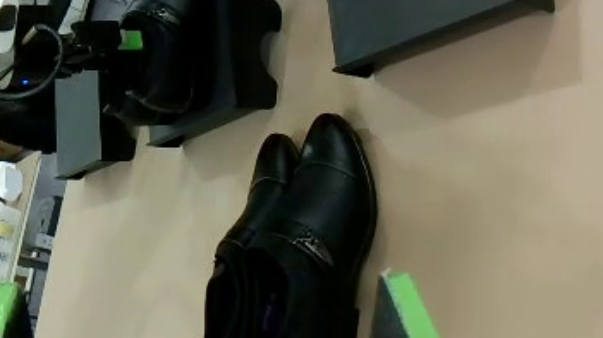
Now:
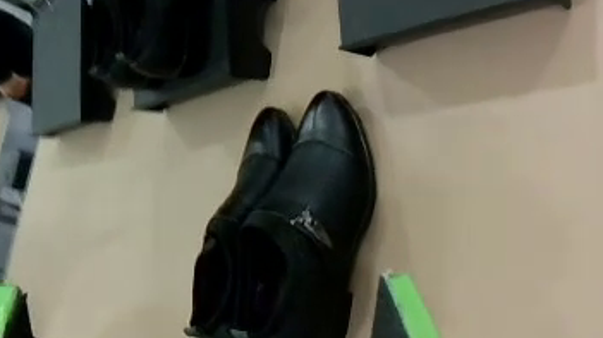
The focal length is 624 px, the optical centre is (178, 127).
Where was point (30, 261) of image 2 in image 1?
[57, 301]
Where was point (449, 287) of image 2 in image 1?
[450, 298]
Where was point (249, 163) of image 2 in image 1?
[256, 189]
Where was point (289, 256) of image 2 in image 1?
[290, 275]
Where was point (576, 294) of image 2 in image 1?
[574, 295]
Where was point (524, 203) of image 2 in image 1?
[519, 209]
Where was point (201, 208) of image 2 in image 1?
[216, 237]
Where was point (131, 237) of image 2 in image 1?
[152, 270]
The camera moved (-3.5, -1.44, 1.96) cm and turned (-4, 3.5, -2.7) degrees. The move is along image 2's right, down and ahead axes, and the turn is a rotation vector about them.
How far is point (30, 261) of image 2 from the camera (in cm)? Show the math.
Same point in image 1: (57, 301)
Lens distortion: too large to triangulate
Depth ≈ 115.0 cm
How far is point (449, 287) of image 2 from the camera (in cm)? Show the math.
Same point in image 1: (450, 298)
Lens distortion: too large to triangulate
Depth ≈ 47.1 cm
